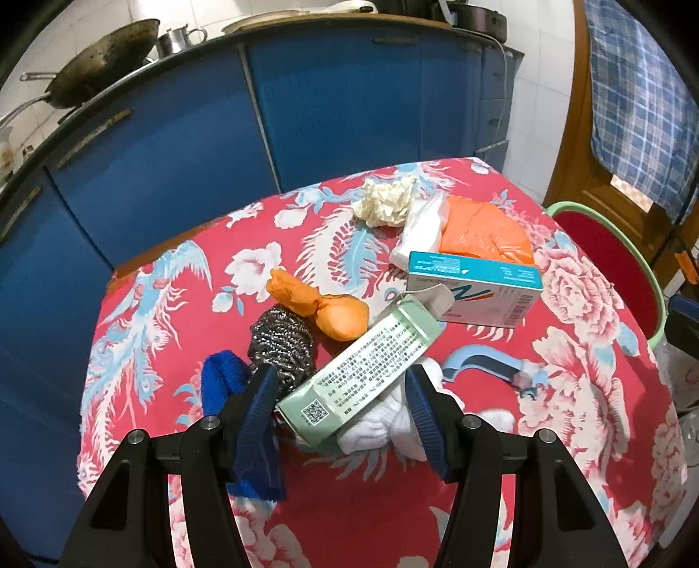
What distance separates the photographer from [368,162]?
25.00 inches

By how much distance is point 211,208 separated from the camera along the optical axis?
0.457 metres

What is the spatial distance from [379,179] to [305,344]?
0.240 m

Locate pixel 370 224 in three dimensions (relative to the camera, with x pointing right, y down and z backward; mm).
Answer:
(24, -69, -242)

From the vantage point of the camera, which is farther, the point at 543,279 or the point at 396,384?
the point at 543,279

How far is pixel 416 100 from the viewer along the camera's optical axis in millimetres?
575

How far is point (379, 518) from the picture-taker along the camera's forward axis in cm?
11.6

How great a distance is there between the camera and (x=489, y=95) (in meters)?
0.731

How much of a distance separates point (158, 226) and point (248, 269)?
1.035 feet

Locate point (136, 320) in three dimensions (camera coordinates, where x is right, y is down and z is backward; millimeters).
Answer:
(-223, 23, -227)

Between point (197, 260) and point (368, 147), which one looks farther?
point (368, 147)

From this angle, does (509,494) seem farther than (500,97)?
No

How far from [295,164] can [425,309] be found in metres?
0.504

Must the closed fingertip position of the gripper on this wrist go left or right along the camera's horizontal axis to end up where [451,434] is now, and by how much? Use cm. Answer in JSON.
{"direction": "right", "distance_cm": 3.4}

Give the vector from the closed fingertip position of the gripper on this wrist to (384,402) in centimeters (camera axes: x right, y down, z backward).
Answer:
(2.0, 1.6, 0.4)

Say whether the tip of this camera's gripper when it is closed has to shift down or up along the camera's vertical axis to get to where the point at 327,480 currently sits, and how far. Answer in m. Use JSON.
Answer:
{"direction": "down", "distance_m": 0.073}

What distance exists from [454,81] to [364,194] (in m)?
0.768

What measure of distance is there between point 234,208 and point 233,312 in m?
0.360

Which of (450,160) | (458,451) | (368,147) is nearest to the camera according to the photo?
(458,451)

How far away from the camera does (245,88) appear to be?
1.116 feet

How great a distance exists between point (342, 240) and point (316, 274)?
45 mm

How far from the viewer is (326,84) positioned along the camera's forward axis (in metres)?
0.421

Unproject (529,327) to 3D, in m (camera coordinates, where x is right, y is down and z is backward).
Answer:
(0.142, 0.022, -0.171)

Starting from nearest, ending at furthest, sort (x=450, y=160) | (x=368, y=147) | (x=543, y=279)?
(x=543, y=279), (x=450, y=160), (x=368, y=147)

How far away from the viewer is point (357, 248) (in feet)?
0.786

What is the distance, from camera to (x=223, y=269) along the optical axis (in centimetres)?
24.9

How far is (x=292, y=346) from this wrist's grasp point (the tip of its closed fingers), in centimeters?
3.6
